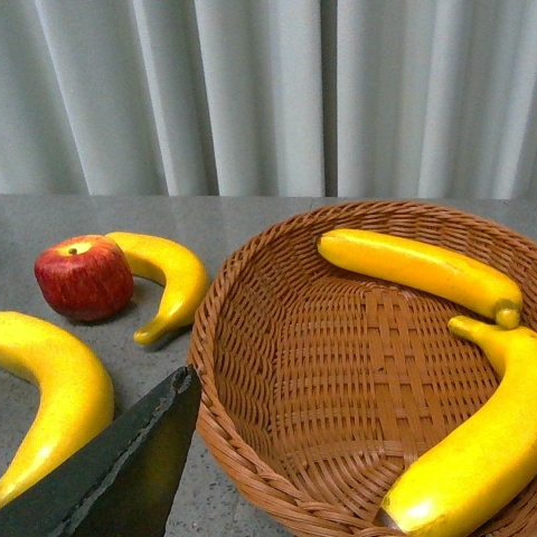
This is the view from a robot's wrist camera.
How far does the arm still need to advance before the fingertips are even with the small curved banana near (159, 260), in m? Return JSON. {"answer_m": 0.278}
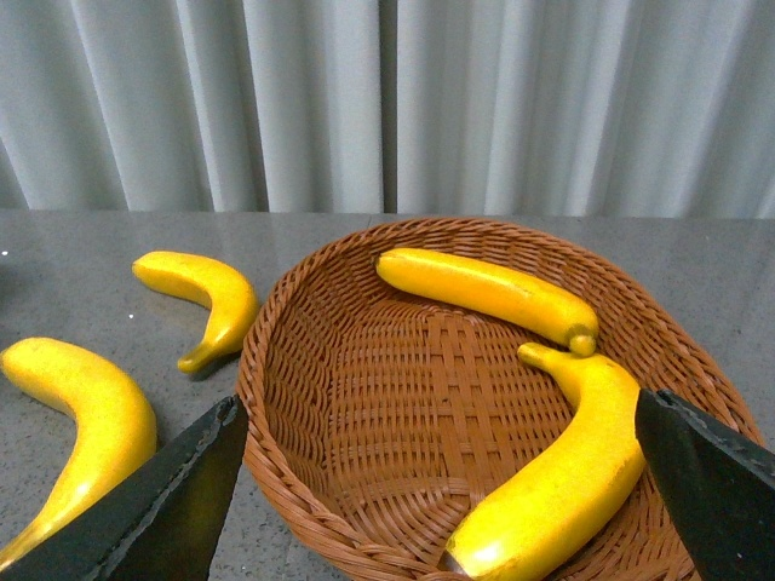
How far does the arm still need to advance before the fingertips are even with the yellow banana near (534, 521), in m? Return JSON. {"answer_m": 0.047}
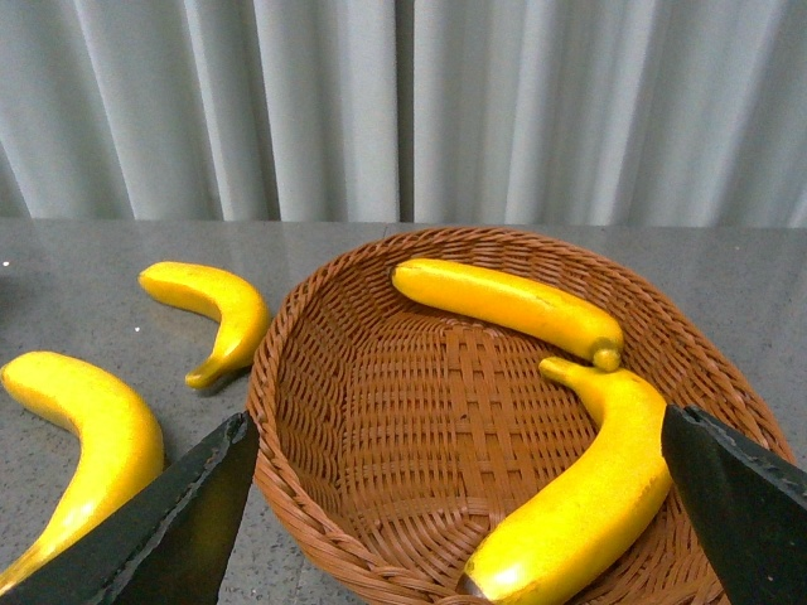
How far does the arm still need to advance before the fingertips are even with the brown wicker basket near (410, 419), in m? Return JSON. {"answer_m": 0.160}
